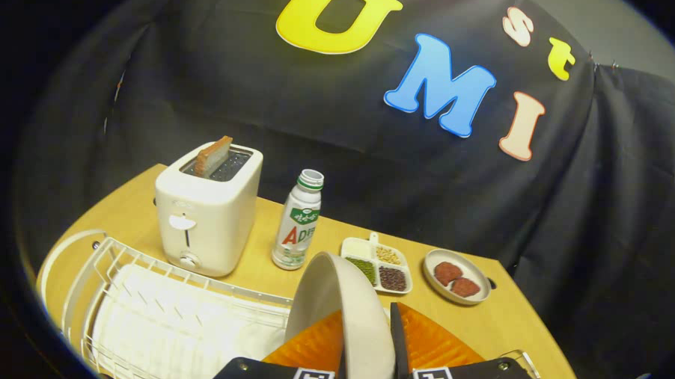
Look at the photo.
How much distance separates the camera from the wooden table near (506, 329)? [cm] Around 37.1 cm.
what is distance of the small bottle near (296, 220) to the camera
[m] Around 0.348 m.
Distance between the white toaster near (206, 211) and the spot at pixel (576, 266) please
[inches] Around 47.1 in.
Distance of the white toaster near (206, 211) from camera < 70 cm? Yes.
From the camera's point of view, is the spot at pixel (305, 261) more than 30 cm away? Yes.
